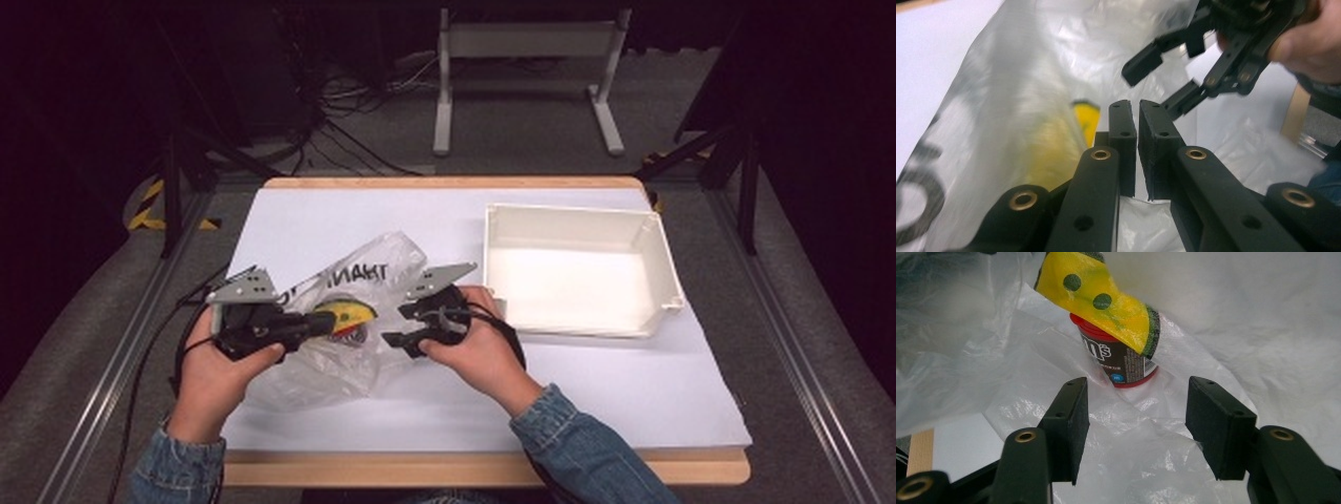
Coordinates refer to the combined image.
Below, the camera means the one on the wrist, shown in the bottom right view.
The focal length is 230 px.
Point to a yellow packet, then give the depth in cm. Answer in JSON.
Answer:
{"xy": [1106, 303], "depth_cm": 13.4}

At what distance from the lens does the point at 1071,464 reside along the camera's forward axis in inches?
2.89

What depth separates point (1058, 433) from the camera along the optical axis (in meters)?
0.070

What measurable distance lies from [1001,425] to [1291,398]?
0.231m

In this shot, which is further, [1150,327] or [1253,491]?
[1150,327]

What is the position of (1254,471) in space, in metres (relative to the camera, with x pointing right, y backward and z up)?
(0.040, -0.066, -0.027)

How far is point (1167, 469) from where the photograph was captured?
155 mm

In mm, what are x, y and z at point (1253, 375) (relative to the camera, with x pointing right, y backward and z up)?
(113, -190, 2)

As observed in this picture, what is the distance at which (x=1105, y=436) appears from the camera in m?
0.172

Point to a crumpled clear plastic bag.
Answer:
(1262,315)

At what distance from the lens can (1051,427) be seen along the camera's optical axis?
7.0cm

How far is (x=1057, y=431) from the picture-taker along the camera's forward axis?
7.0 cm

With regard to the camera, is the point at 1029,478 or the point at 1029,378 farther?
the point at 1029,378

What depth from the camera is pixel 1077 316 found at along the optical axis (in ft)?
0.496

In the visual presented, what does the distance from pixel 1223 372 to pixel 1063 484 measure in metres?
0.154

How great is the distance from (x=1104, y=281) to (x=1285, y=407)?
16.4cm

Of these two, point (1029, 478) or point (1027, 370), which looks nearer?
point (1029, 478)

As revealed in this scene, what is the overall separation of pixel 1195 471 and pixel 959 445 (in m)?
0.181

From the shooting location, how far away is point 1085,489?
15.3 centimetres
